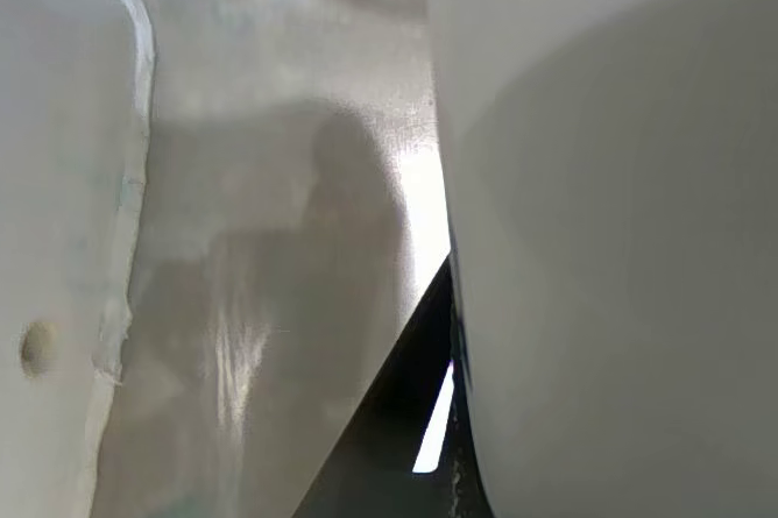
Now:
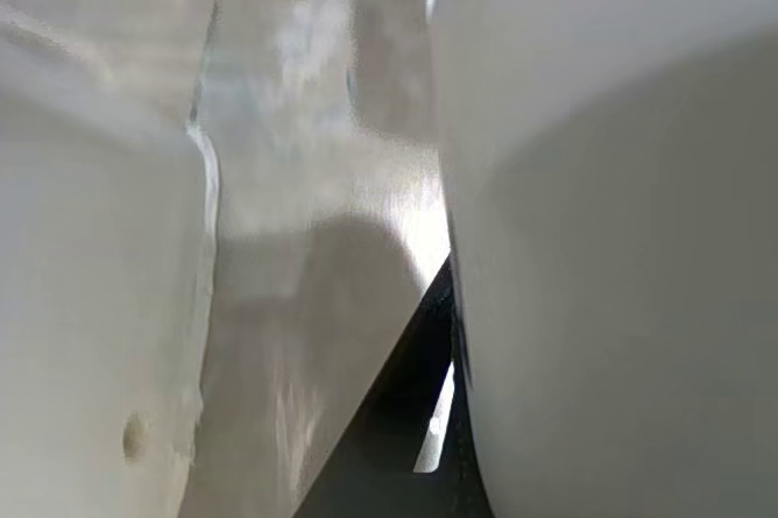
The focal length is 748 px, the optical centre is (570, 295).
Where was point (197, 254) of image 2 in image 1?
[125, 136]
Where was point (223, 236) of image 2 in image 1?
[157, 118]
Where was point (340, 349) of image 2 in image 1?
[296, 257]
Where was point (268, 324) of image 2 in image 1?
[211, 224]
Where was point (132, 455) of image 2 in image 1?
[34, 368]
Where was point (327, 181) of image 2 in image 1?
[285, 58]
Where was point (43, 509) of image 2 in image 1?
out of view
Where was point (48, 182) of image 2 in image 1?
out of view
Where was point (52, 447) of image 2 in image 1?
out of view
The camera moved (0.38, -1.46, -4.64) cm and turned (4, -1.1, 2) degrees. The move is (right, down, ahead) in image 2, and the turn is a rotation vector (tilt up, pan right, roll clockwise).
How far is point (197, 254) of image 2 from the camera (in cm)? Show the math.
Match in image 1: (125, 136)
Lens distortion: small
With the camera's turn undone = (125, 136) rotated by (-4, 1.1, -2) degrees = (145, 206)
Parallax in x = 145 - 197 = -52 px
Pixels from centre = 145 - 570 = -425 px
Depth = (focal length * move right - pixels from centre * move ahead) / parallax = (748 * 0.38 - (-425) * (-4.64)) / (-52) = (284.24 - 1972) / (-52) = -1687.76 / (-52) = 32.5 cm
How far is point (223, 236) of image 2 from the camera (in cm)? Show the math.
Match in image 1: (157, 118)
Lens distortion: small
With the camera's turn undone = (157, 118) rotated by (-4, 1.1, -2) degrees = (176, 188)
Parallax in y = 188 - 236 = -48 px
Pixels from centre = 188 - 295 = -107 px
Depth = (focal length * move down - pixels from centre * move ahead) / parallax = (748 * (-1.46) - (-107) * (-4.64)) / (-48) = (-1092.08 - 496.48) / (-48) = -1588.56 / (-48) = 33.1 cm
